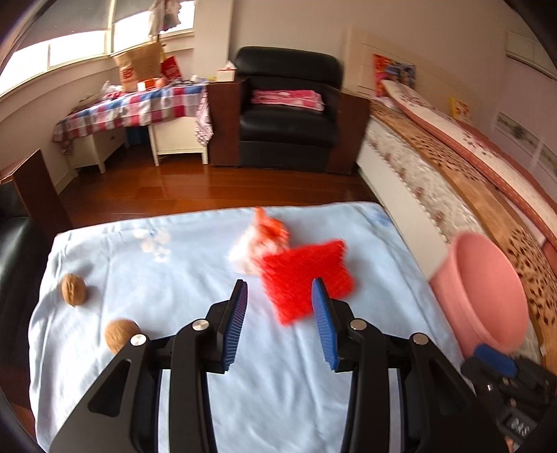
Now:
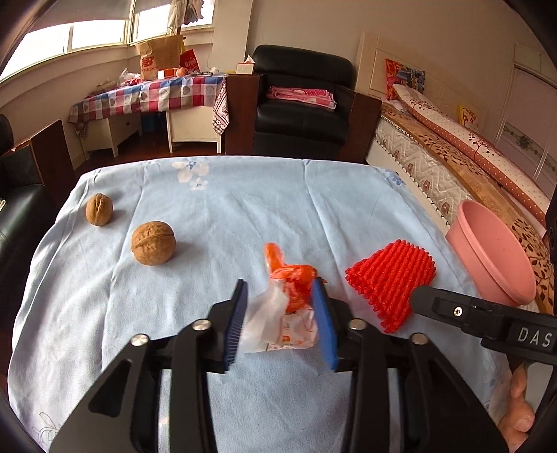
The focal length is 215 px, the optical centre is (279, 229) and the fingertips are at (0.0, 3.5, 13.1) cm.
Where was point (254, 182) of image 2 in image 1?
[218, 248]
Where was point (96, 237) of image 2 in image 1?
[77, 317]
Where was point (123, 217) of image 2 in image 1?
[96, 296]
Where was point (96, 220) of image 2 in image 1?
[72, 302]
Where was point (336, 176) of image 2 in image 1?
[312, 227]
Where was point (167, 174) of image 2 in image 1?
[130, 244]
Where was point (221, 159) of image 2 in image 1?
[183, 222]
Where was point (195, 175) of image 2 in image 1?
[157, 243]
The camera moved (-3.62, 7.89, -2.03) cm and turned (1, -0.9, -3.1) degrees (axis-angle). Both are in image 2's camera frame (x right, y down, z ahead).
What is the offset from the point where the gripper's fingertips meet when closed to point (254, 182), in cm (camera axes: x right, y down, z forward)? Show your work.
In image 1: (218, 248)
Lens distortion: small
With the camera's turn undone = (218, 248) rotated by (-1, 0.9, 3.1) degrees = (221, 248)
Parallax in y = 248 - 182 = 66 px
Pixels from centre = 248 - 229 = 19 px
Depth = (focal length * move down - pixels from centre * move ahead) / parallax = (215 * 7.89 - 19 * (-2.03)) / 66 = (1696.35 - (-38.57)) / 66 = 1734.92 / 66 = 26.3 cm
Right of the camera ≈ -3.1 cm
Down from the camera ≈ -6.0 cm
From the fingertips = (right, down, depth) - fingertips = (-3.1, -6.0, 26.3) - (0.0, 3.5, 13.1) = (-3.1, -9.5, 13.2) cm
If I closed now, would that point be between the fingertips? no
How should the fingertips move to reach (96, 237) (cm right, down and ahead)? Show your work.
In image 1: (77, 317)
Lens distortion: too large to triangulate
Estimated depth ≈ 16.2 cm
Right of the camera ≈ -18.9 cm
Down from the camera ≈ 0.8 cm
From the fingertips = (right, down, depth) - fingertips = (-18.9, 0.8, 16.2) - (0.0, 3.5, 13.1) = (-18.9, -2.7, 3.1) cm
If I closed now, would that point be between the fingertips? no
